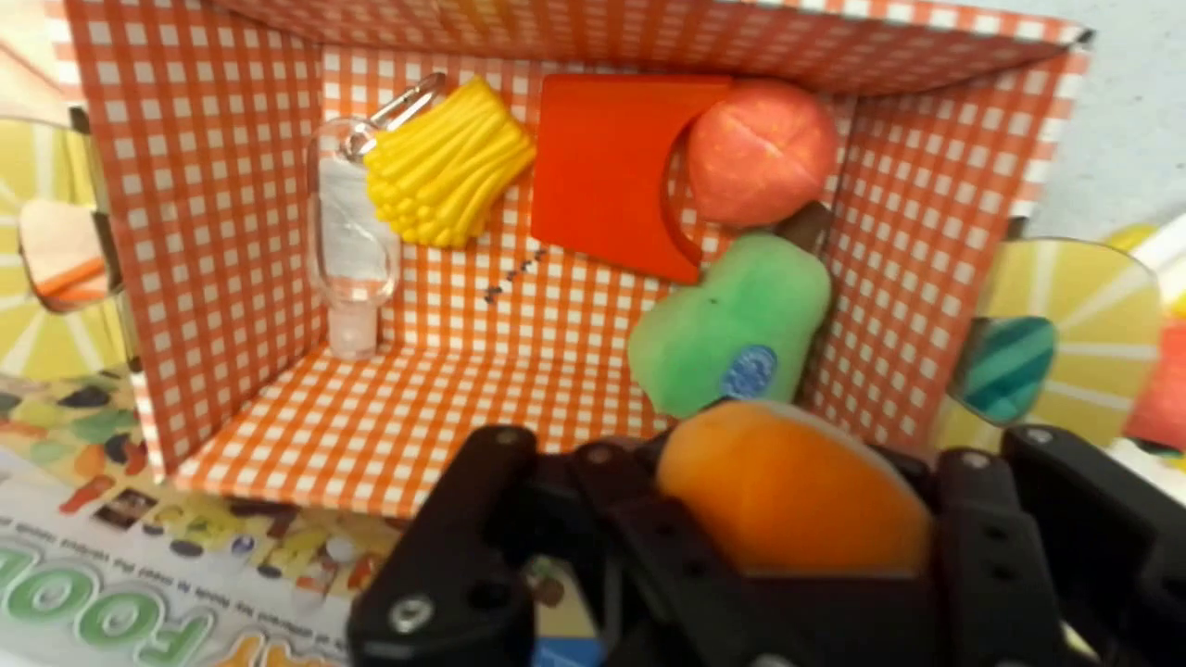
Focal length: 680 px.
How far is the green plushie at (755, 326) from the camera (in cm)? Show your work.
Physical size ≈ 8.3 cm
Edge pixels: (653, 409), (826, 270)
Apparent size = sqrt((826 - 653)^2 + (409 - 270)^2) = 222 px
Depth = focal length * physical size / apparent size = 680 * 8.3 / 222 = 25.4 cm
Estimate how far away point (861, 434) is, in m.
0.25
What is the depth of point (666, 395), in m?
0.26
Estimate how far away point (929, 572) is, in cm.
9.9
